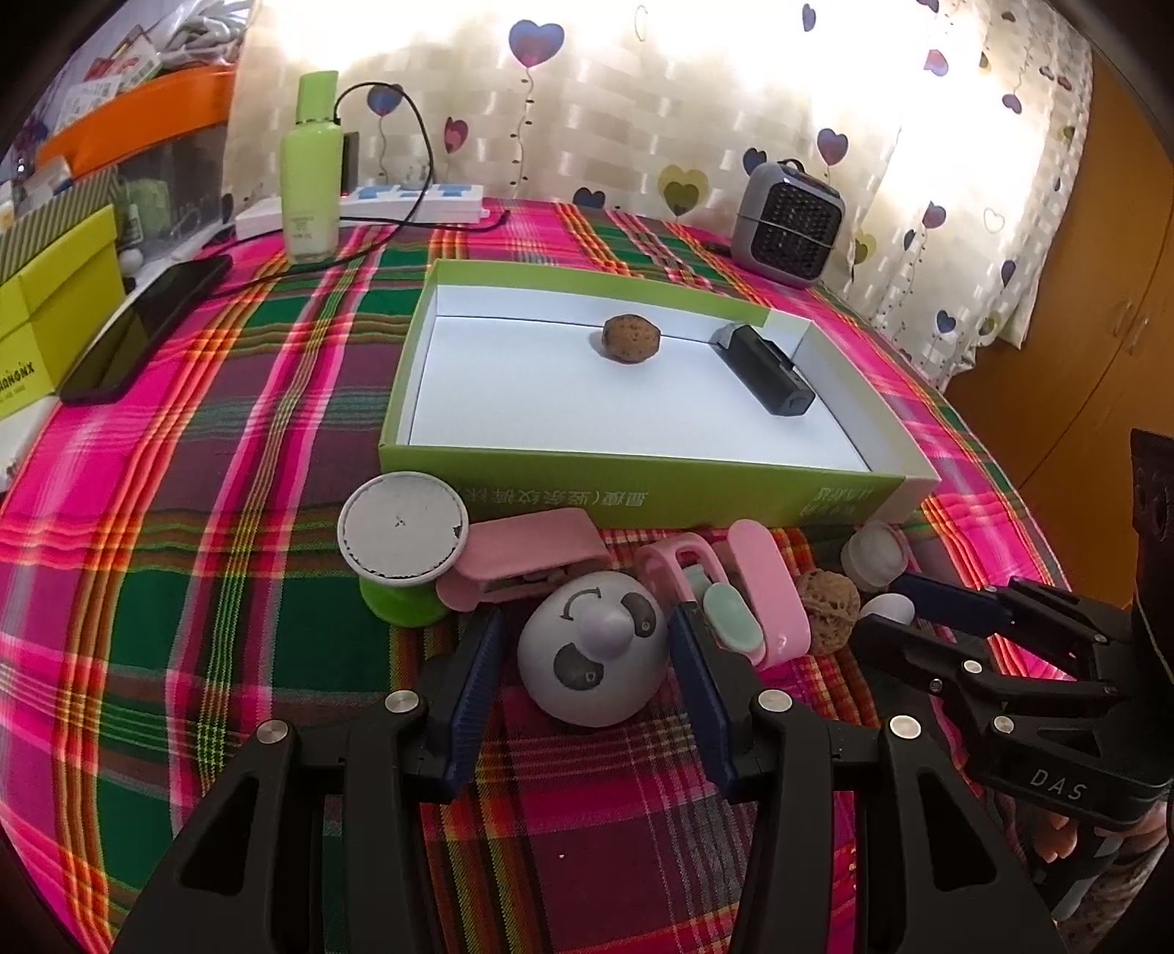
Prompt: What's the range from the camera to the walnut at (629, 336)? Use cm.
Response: about 21.0 centimeters

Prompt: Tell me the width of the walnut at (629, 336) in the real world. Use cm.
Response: about 2.9 centimeters

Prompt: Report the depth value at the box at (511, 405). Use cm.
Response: about 18.6 centimeters

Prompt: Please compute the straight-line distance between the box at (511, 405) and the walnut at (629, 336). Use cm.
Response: about 7.1 centimeters

